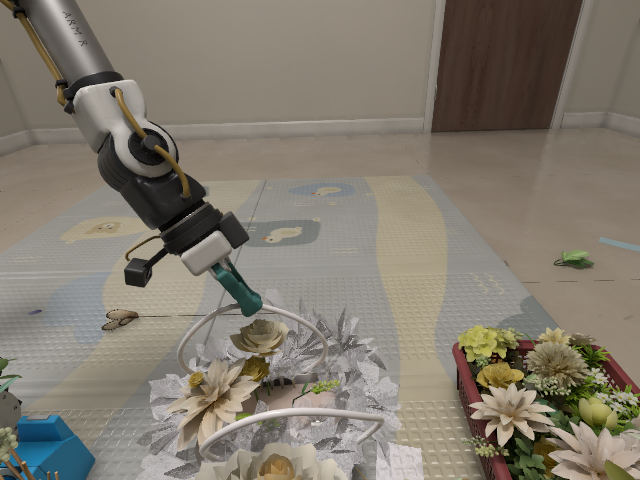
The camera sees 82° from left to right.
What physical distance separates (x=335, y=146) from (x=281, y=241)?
1.210 m

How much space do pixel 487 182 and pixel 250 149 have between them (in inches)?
51.73

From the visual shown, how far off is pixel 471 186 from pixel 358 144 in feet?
2.838

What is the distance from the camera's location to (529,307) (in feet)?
2.682

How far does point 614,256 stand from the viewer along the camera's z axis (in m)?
1.010

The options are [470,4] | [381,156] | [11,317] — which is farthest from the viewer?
[470,4]

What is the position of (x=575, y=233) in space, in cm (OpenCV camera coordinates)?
(79.1, -2.0, 113.4)

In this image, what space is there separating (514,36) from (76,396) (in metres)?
2.657

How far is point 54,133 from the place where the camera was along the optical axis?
2410 mm

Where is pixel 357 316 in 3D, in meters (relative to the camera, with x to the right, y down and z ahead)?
(0.083, 0.169, 0.807)

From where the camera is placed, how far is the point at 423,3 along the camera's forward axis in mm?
2094

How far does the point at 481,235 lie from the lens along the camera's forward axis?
1.140 m

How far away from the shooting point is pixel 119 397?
25.06 inches

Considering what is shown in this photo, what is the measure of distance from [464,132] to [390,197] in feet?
4.316

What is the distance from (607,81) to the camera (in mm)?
2294

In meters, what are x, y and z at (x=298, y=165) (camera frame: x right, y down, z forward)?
(-0.109, -0.378, 1.856)

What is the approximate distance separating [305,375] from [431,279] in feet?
1.674

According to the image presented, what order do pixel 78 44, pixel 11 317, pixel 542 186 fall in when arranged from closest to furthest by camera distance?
pixel 78 44
pixel 11 317
pixel 542 186

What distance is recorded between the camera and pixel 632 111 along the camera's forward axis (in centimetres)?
220.2

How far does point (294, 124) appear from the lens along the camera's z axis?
239.2 centimetres

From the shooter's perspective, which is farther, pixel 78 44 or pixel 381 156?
pixel 381 156

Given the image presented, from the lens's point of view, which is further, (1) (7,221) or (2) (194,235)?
(1) (7,221)

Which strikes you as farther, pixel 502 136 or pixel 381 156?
pixel 502 136
